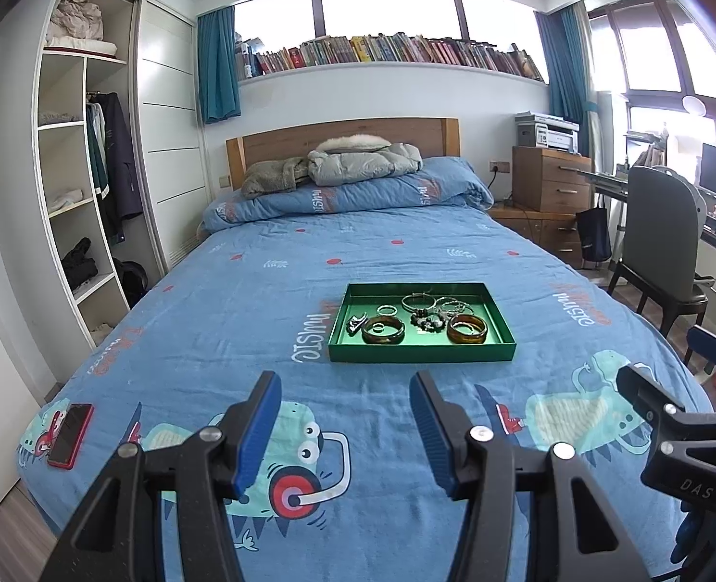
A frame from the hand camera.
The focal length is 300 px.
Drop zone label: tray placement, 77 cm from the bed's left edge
> For this image, determine the depth of the brown wooden headboard at pixel x=273, y=141. Report lengths in metres. Just the number.
1.738
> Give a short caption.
Robot grippers facing jewelry tray on bed
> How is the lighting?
Bright daylight from the windows
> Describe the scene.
A bedroom holds a large bed with a blue patterned cover, and a green tray of bracelets and other jewelry sits on it. Open shelves and hanging clothes are on the left, while a desk and chair are on the right. Black robot grippers reach in from the bottom and right edges, and a row of books lines the ledge above the bed.
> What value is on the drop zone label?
The label gives 77 cm.
> Distance, the bedcover at pixel x=264, y=283 to the surface at x=241, y=427 in metres? Just the number.
0.723
> How far does the camera sit from the tray at pixel x=422, y=352 in metres? Just the number.
0.438
